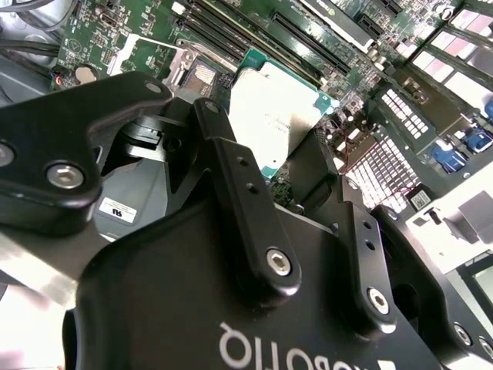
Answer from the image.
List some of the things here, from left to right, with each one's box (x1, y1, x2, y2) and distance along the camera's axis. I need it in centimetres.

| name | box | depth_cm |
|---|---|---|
| green circuit board | [59, 0, 441, 109] | 28.6 |
| black memory slot | [180, 17, 244, 65] | 27.2 |
| black memory slot | [189, 0, 322, 87] | 29.4 |
| black memory slot | [273, 12, 351, 76] | 28.5 |
| perforated metal panel | [347, 136, 421, 212] | 28.1 |
| perforated metal panel | [382, 89, 429, 139] | 25.4 |

